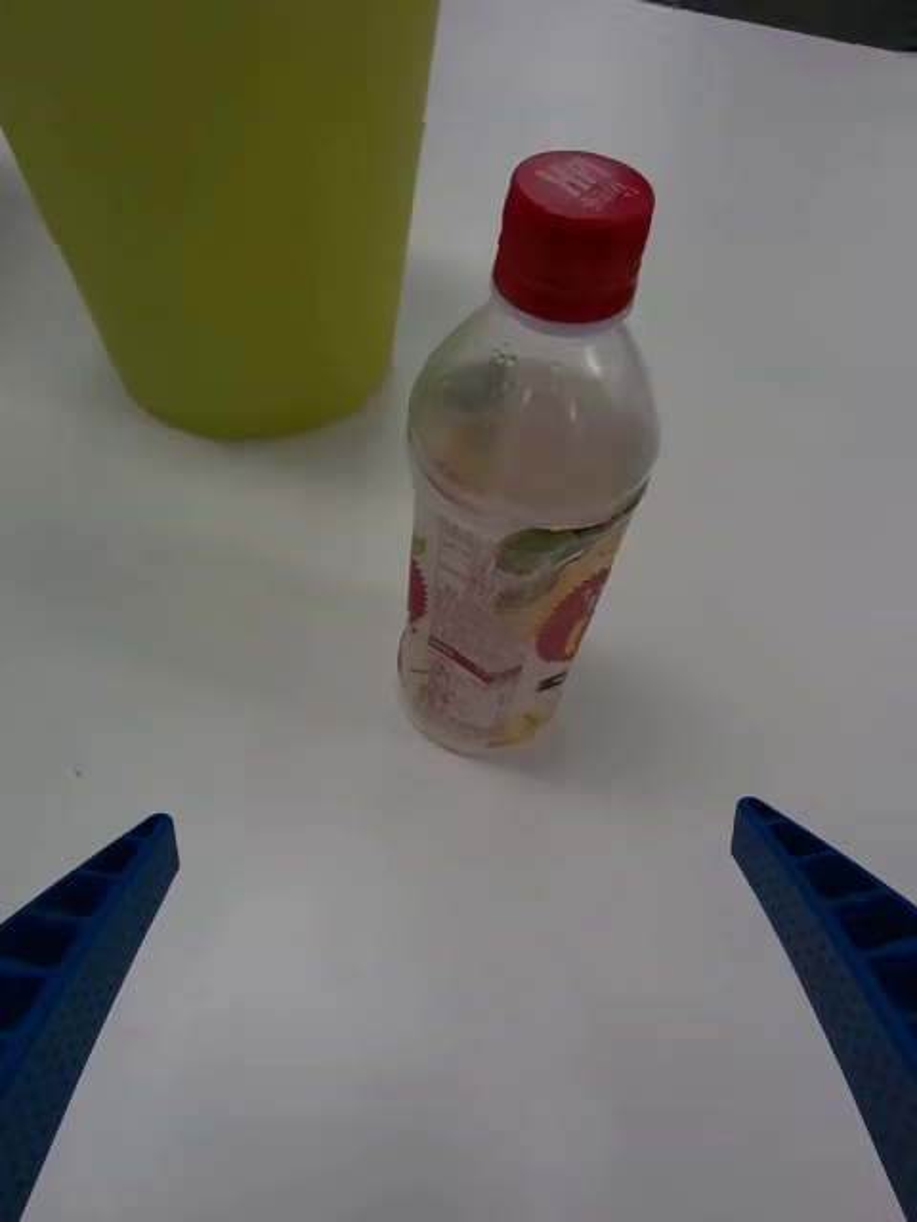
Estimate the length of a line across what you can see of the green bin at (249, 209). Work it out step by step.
True size ≈ 15.6 cm
Edge pixels: (42, 220), (409, 220)
Apparent size = 409 - 42 = 367 px
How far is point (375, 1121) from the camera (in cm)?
21.4
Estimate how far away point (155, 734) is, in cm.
28.5
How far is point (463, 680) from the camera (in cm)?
25.4
